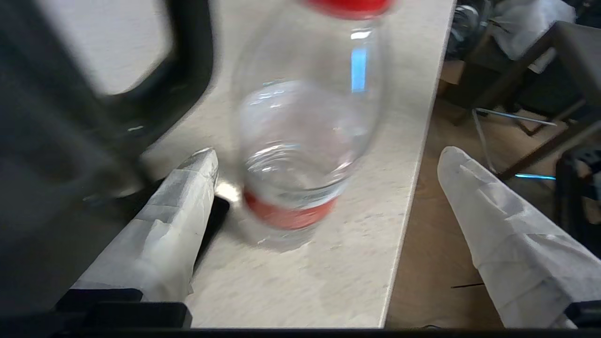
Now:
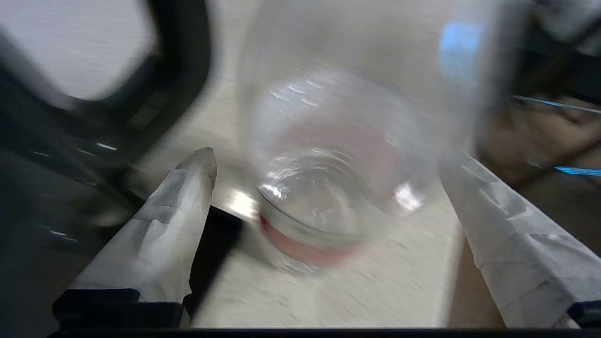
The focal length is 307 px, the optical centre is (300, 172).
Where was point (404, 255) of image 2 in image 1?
[364, 230]
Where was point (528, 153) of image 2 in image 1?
[490, 160]
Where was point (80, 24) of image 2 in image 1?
[79, 34]
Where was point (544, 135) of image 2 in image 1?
[504, 145]
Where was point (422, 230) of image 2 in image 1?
[380, 211]
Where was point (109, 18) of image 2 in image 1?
[106, 30]
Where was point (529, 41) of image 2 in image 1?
[488, 59]
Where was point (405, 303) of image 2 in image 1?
[365, 268]
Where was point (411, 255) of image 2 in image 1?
[370, 231]
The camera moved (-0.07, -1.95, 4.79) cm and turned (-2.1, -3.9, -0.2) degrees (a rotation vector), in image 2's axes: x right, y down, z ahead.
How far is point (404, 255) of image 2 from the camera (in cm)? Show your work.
Match in image 1: (364, 230)
Lens distortion: small
Corrected for the turn = (364, 230) rotated by (2.1, 3.9, 0.2) degrees = (385, 220)
Disparity in y = 220 - 255 = -35 px
Pixels from centre = 220 - 172 = 48 px
Depth = (focal length × move down - pixels from centre × move ahead) / disparity = (307 × (-1.95) - 48 × 4.79) / (-35) = (-598.65 - 229.92) / (-35) = -828.57 / (-35) = 23.7 cm
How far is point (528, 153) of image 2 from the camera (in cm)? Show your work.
Match in image 1: (490, 160)
Lens distortion: small
Corrected for the turn = (490, 160) rotated by (2.1, 3.9, 0.2) degrees = (521, 149)
Disparity in x = 521 - 528 = -7 px, too small to triangulate
Depth by eye ≈ 134.7 cm
